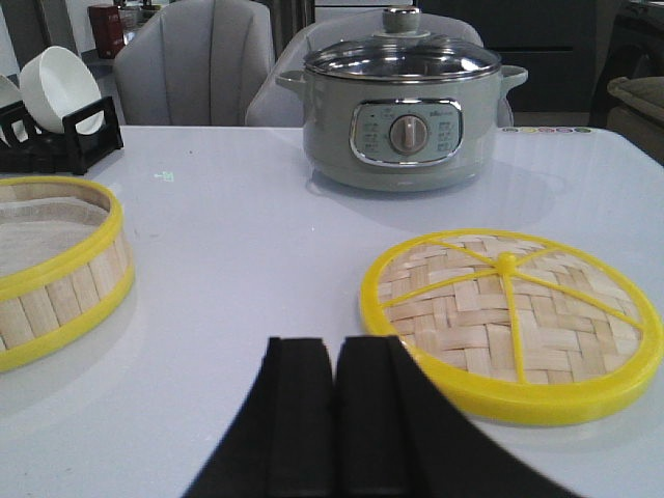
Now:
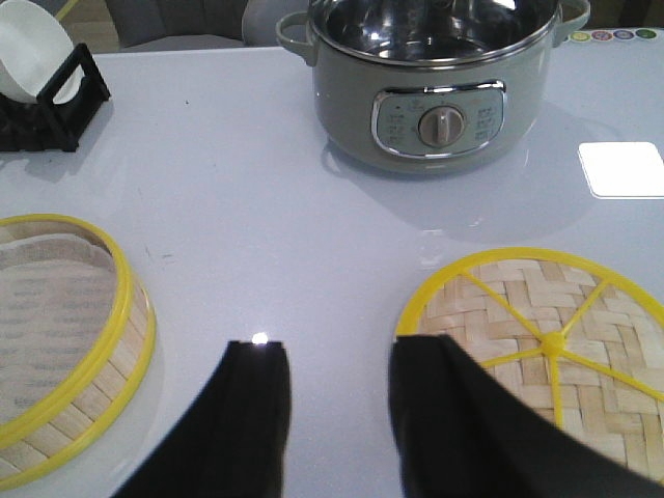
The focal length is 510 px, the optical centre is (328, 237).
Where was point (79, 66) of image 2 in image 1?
[102, 112]
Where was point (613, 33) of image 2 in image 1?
[556, 129]
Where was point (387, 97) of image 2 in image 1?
[364, 106]
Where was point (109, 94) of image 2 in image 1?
[122, 144]
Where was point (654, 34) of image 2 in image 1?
[589, 130]
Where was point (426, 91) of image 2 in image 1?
[397, 102]
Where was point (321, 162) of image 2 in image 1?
[305, 187]
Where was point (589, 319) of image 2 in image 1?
[540, 260]
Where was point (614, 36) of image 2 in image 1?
[556, 131]
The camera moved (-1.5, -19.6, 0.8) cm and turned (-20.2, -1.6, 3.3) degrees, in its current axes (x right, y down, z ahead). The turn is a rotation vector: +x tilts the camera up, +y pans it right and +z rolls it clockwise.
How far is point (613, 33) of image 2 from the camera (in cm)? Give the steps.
Same point in image 1: (556, 129)
Lens distortion: small
With the camera's turn undone = (556, 129) rotated by (20.2, 1.6, -3.3) degrees = (599, -104)
Parallax in y = -104 − 33 = -137 px
Pixels from centre = -104 − 237 = -341 px
Depth = (focal length × move down − pixels from centre × move ahead) ÷ parallax = (510 × (-19.6) − (-341) × 0.8) ÷ (-137) = (-9996 − (-272.8)) ÷ (-137) = -9723.2 ÷ (-137) = 71.0 cm
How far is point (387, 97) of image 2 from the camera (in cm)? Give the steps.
Same point in image 1: (364, 106)
Lens distortion: small
With the camera's turn undone = (364, 106) rotated by (20.2, 1.6, -3.3) degrees = (371, -118)
Parallax in y = -118 − 97 = -215 px
Pixels from centre = -118 − 237 = -355 px
Depth = (focal length × move down − pixels from centre × move ahead) ÷ parallax = (510 × (-19.6) − (-355) × 0.8) ÷ (-215) = (-9996 − (-284)) ÷ (-215) = -9712 ÷ (-215) = 45.2 cm
